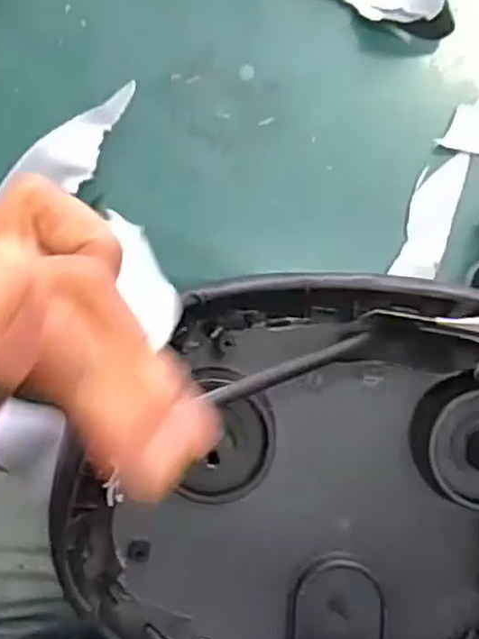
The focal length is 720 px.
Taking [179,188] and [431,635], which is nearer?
[431,635]

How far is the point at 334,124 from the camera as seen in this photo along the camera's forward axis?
29.3cm

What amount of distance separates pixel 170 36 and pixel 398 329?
0.15 meters

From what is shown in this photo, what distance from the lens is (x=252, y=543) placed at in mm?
244

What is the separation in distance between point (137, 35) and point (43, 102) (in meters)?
0.05

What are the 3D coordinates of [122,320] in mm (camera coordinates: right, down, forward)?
(-26, 0, 156)

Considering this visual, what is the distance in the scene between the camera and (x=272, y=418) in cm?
24.6

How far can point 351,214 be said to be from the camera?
293mm

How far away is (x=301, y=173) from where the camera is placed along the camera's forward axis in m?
0.29

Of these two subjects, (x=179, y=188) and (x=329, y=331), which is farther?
(x=179, y=188)

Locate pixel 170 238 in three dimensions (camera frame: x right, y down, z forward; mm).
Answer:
(-28, -33, 283)

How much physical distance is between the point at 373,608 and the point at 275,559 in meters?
0.04

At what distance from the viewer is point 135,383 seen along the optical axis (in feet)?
0.48

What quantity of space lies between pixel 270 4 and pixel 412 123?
0.08m

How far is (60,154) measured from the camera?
27.1 cm

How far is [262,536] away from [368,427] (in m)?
0.05

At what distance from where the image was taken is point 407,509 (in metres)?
0.25

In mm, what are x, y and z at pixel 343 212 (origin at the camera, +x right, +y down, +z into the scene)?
(41, -44, 293)

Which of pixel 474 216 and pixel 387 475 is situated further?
pixel 474 216

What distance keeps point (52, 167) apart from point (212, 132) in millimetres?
66

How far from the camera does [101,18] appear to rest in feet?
0.95
